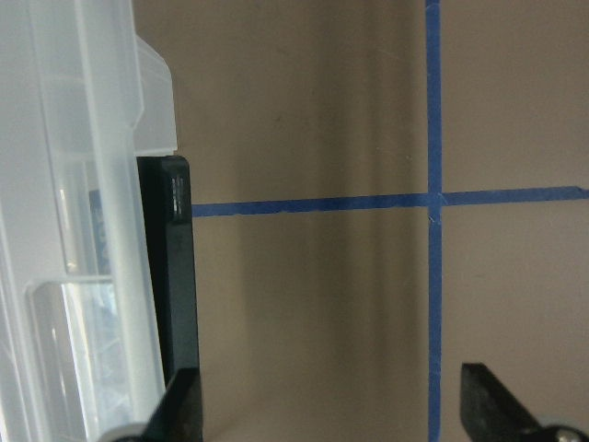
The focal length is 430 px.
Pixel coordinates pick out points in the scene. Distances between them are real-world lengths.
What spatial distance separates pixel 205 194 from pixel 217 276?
67 millimetres

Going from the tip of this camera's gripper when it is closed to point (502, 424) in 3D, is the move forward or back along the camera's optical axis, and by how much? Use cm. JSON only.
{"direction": "back", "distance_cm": 4.4}

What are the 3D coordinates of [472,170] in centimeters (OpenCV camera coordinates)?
(12.7, -3.5, 31.3)

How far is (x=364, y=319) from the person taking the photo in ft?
1.111

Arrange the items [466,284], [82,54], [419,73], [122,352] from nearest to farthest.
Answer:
[82,54] < [122,352] < [419,73] < [466,284]

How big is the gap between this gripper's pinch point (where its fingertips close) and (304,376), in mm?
204

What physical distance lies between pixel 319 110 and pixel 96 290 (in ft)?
0.665

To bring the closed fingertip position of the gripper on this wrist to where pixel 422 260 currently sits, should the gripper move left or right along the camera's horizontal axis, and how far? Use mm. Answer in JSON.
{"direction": "right", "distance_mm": 84}

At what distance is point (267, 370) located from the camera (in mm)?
353

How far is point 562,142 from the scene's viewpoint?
0.304 meters

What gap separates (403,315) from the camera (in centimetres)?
33.6

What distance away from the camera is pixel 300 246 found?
33.3 cm

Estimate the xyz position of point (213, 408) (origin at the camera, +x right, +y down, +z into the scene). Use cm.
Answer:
(-7.3, 16.2, 36.2)

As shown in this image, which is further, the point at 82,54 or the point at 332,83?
the point at 332,83

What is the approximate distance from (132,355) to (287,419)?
22.0 centimetres

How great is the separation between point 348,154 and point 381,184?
34 mm

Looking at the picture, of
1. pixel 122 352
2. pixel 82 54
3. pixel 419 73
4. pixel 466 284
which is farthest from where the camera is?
pixel 466 284

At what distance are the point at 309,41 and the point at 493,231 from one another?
19.5 cm

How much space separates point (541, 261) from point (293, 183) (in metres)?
0.197

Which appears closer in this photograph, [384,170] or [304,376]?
[384,170]

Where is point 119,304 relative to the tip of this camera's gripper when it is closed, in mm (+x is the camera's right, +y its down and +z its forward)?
(-85, -25, 14)

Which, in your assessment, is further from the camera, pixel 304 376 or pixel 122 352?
pixel 304 376

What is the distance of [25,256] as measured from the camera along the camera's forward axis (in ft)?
0.543

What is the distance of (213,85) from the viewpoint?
31.7cm

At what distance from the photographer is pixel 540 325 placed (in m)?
0.329

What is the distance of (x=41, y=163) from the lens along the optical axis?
16.3 centimetres

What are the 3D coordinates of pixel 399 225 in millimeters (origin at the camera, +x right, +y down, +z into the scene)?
(76, 5, 324)
